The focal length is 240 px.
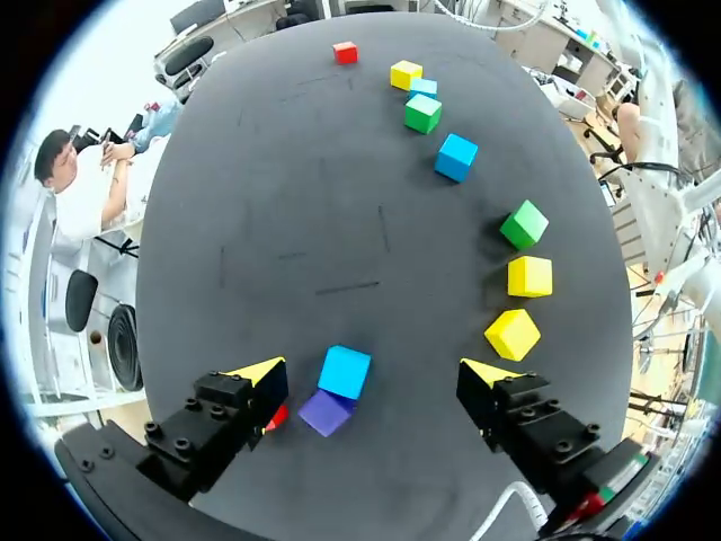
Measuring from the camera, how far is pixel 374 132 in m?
0.225

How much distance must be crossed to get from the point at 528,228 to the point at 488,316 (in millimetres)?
84

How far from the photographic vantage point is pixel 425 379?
0.587 ft

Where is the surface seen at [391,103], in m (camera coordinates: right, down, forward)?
(0.024, -0.210, 0.233)

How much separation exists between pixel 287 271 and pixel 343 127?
16.9 cm

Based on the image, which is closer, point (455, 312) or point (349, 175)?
point (455, 312)

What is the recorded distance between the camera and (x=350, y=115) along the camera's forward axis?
0.760ft

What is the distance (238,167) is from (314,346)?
221 millimetres

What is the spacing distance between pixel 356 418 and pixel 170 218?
326mm

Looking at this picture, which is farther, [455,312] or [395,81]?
[395,81]

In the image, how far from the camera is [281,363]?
0.097 m

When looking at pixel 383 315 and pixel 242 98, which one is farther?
pixel 242 98

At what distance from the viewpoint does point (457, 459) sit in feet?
0.528

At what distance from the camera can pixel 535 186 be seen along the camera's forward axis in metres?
0.205

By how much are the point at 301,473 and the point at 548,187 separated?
404mm

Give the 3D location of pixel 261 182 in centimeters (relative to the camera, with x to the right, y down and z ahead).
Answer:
(-11.7, -10.0, 22.1)

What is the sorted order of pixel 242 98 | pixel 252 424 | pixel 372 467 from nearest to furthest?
pixel 252 424, pixel 372 467, pixel 242 98

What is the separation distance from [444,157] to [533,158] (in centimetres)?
13.7

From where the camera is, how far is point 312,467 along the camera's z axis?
16.6 cm

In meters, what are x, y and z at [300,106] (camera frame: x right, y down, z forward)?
(-0.093, -0.220, 0.241)

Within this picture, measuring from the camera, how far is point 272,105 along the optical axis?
246mm

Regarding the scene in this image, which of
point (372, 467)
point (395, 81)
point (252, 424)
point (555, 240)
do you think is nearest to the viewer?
point (252, 424)

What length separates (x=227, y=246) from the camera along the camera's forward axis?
0.688ft
